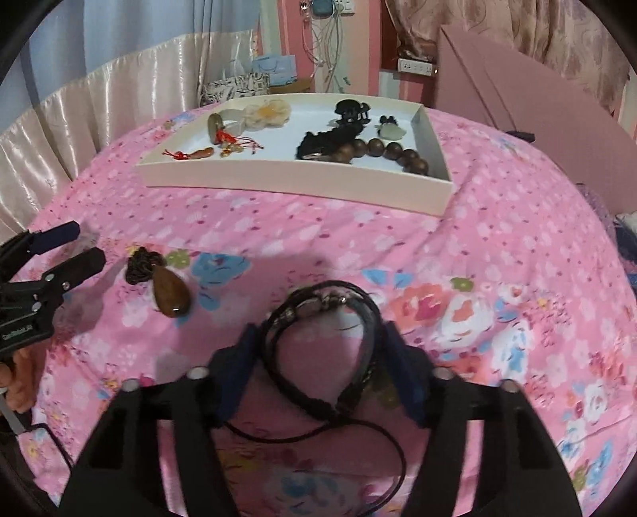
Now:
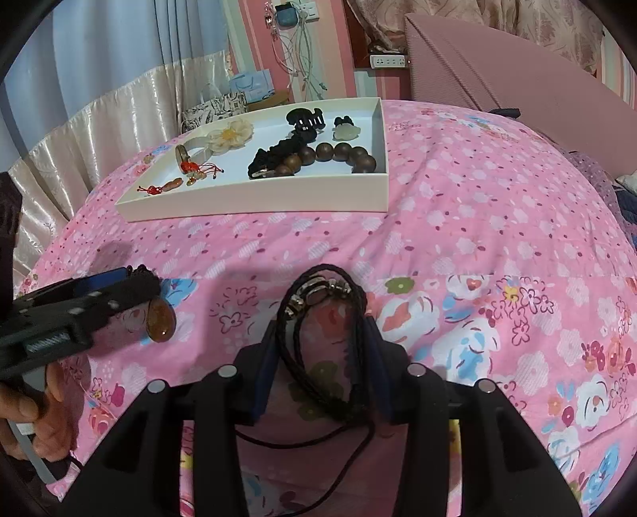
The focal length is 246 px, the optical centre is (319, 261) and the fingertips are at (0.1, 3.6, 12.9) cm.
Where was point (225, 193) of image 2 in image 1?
[277, 169]
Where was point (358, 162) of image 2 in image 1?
[412, 164]
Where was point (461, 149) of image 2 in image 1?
[496, 169]
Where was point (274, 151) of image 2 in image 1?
[328, 136]
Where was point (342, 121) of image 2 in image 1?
[387, 121]
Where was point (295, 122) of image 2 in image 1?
[343, 112]
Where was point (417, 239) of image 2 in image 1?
[470, 245]
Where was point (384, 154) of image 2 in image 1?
[443, 162]
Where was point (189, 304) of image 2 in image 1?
[241, 283]
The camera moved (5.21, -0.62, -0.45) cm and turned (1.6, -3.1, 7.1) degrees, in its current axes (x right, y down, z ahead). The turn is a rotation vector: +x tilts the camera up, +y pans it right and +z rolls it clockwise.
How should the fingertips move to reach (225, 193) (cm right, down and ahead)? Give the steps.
In image 1: (277, 169)
Lens distortion: too large to triangulate
Depth by eye ≈ 19.3 cm
Right of the camera ≈ -8.0 cm
Down from the camera ≈ -5.8 cm
From the fingertips = (right, down, depth) - fingertips = (-8.0, -5.8, 19.3) - (0.1, 3.6, 12.9) = (-8.1, -9.4, 6.4) cm
Between the fingers? no
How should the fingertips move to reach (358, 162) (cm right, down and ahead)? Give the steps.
In image 1: (412, 164)
Lens distortion: too large to triangulate
Depth by eye ≈ 20.9 cm
Right of the camera ≈ 3.6 cm
Down from the camera ≈ -9.0 cm
From the fingertips = (right, down, depth) - fingertips = (3.6, -9.0, 20.9) - (0.1, 3.6, 12.9) = (3.5, -12.6, 8.0) cm
Between the fingers? no
